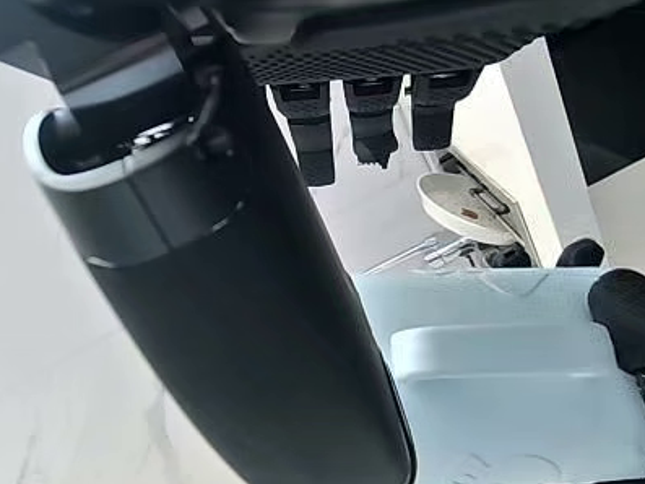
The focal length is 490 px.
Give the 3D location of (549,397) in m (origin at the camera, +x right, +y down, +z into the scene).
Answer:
(0.072, 0.049, 0.163)

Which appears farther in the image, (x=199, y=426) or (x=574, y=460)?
(x=574, y=460)

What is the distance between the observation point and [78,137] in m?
0.060

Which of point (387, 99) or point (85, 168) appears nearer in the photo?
point (85, 168)

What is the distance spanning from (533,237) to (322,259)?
0.448 metres

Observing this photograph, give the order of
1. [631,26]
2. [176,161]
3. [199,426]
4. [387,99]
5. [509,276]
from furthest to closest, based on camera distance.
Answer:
[631,26] → [509,276] → [387,99] → [199,426] → [176,161]

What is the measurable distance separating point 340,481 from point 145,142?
0.236 ft

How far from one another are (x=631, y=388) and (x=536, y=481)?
44 mm

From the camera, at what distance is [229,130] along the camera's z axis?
0.197 feet

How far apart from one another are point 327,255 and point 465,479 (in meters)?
0.125

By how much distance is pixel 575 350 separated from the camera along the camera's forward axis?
0.166 metres

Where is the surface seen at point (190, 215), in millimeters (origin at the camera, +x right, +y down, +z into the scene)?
(-17, -4, 63)

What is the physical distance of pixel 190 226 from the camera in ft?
0.208

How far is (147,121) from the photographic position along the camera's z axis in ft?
0.193

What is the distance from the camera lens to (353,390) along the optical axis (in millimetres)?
85

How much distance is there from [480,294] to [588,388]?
0.043 metres

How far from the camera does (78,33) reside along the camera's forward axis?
0.053 metres

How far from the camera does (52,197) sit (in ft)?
0.204

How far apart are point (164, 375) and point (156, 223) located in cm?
2.8

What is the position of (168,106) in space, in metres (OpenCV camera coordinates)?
(-0.019, -0.017, 0.058)

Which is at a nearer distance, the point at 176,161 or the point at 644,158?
the point at 176,161

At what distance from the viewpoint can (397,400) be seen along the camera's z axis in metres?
0.111

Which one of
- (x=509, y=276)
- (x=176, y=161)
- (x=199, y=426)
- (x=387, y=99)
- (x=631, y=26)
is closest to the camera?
(x=176, y=161)
